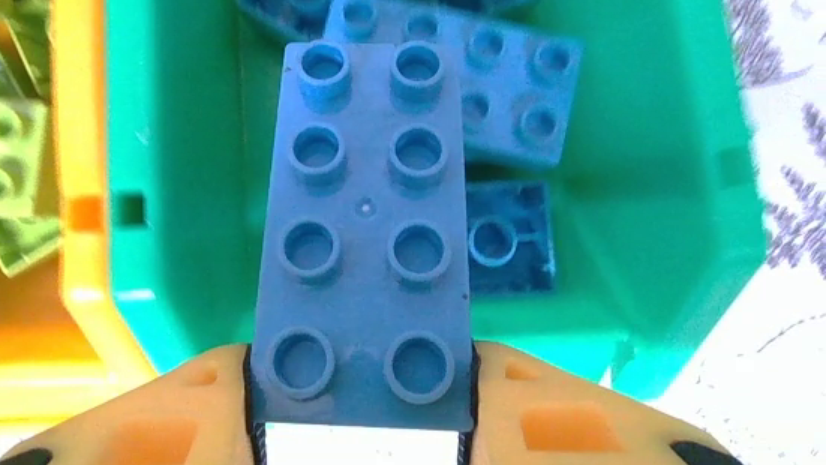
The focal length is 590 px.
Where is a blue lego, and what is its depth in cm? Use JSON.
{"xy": [362, 339], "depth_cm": 8.2}
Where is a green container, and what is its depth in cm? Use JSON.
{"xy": [654, 186], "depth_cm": 12.4}
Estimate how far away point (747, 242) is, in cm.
10.7
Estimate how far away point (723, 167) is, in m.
0.11
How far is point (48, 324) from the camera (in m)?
0.18
